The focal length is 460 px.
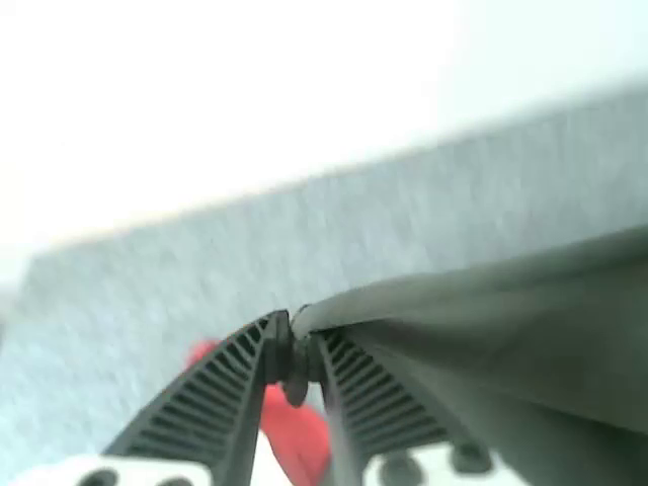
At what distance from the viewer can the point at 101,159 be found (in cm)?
43.7

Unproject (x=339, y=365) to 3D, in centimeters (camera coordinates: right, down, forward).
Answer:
(0.4, 2.8, 10.5)

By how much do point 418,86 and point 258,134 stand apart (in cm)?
14.7

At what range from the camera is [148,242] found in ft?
1.57

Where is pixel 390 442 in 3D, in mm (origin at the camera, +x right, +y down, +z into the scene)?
(12, 35, 81)

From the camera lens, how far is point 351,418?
89 millimetres

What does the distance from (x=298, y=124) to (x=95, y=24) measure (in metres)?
0.17

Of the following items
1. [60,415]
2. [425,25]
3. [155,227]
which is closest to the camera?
[425,25]

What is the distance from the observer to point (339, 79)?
1.238ft

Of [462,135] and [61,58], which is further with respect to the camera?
[462,135]

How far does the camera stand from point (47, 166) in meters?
0.44

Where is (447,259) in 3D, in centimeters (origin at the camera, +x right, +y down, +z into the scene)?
(9.8, 1.2, 35.8)

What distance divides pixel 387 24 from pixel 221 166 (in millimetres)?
203

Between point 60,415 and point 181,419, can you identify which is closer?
point 181,419

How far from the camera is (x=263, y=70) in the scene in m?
0.37

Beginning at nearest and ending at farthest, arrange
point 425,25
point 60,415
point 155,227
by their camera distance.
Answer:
point 425,25 < point 60,415 < point 155,227

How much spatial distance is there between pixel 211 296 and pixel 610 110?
0.37 metres

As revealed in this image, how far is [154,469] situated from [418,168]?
0.37 m

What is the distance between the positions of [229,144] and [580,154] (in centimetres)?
30.0

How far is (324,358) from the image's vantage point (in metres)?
0.11

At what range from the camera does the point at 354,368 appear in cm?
10.4

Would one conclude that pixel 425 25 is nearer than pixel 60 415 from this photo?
Yes

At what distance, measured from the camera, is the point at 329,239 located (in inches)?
15.92
